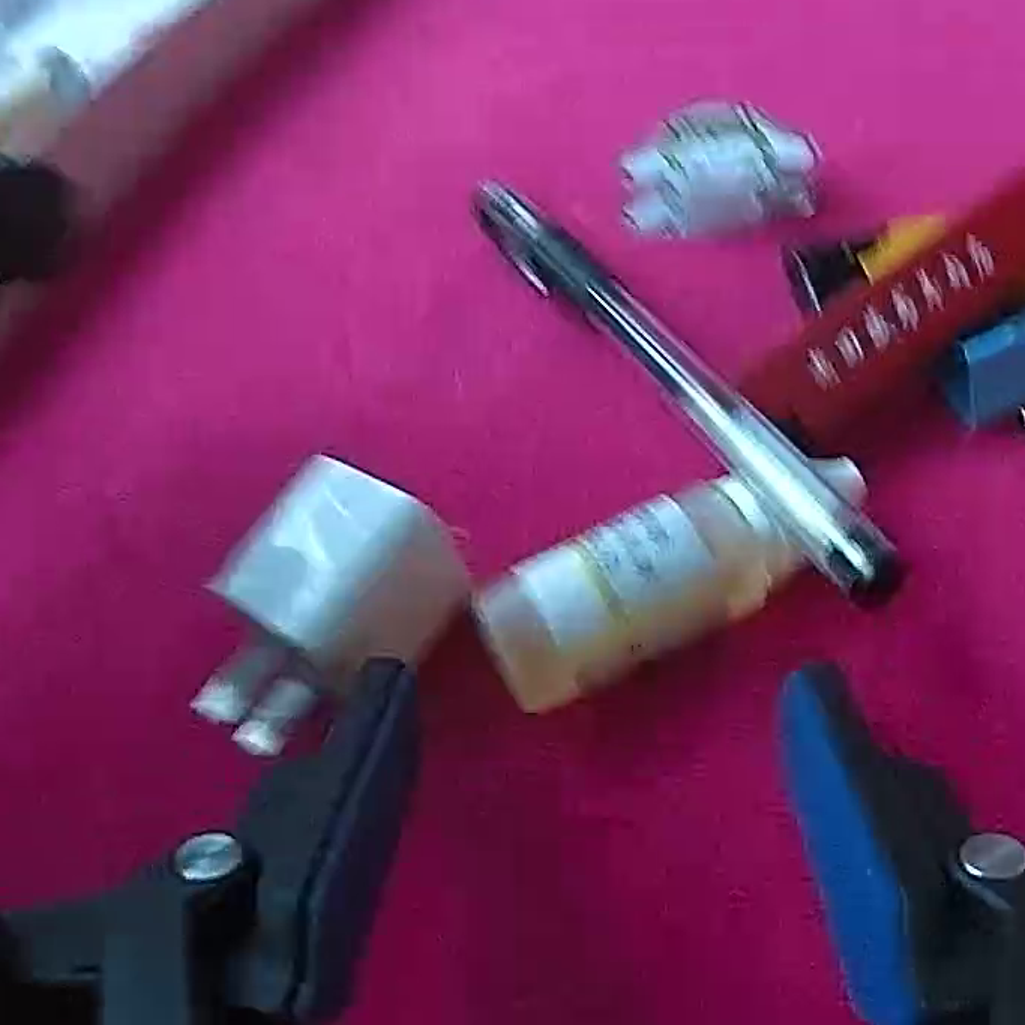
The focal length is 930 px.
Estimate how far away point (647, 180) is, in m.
0.196
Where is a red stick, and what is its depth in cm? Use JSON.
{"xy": [896, 317], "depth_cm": 14.9}
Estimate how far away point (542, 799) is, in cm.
12.4
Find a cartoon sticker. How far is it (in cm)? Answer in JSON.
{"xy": [724, 167], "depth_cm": 19.2}
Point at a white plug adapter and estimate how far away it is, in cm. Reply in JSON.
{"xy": [341, 580], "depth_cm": 12.1}
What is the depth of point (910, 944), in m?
0.067
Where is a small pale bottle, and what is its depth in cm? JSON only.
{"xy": [626, 595], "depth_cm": 12.4}
